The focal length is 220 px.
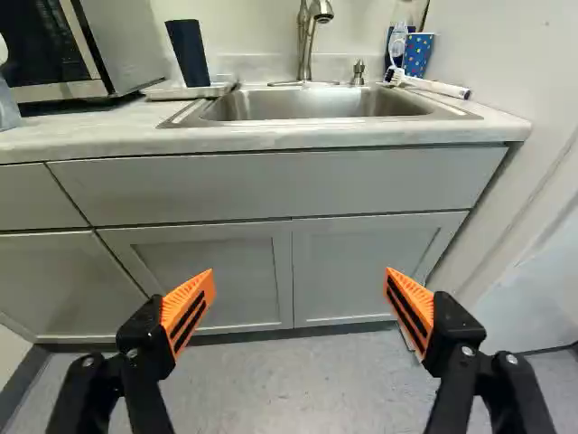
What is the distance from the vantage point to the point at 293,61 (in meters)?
0.79

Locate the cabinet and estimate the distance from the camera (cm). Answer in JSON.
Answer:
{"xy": [289, 185], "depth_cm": 45.1}

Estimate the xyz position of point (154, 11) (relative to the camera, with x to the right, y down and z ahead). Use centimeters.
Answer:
(-47.6, -71.5, 69.3)

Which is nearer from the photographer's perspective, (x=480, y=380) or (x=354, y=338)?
(x=480, y=380)

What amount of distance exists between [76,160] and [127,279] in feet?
1.19

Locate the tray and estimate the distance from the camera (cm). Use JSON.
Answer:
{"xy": [192, 92], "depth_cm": 57.2}

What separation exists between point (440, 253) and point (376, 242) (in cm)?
21.7

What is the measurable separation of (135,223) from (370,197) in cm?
53.2

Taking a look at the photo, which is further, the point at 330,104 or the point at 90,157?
the point at 330,104

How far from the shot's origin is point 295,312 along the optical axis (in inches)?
32.23

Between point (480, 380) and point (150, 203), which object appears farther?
point (150, 203)

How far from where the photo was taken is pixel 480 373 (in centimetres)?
9.9

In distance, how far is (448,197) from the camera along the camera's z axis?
1.677 feet

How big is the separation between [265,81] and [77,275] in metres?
0.87

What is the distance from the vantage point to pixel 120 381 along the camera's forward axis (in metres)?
0.10

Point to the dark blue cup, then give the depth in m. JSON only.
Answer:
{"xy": [186, 53], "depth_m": 0.580}

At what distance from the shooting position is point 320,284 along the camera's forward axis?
721mm

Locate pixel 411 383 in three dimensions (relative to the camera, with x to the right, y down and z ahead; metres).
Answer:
(0.429, 0.595, 0.806)

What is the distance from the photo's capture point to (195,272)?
2.009ft

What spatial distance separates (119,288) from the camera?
0.63 metres
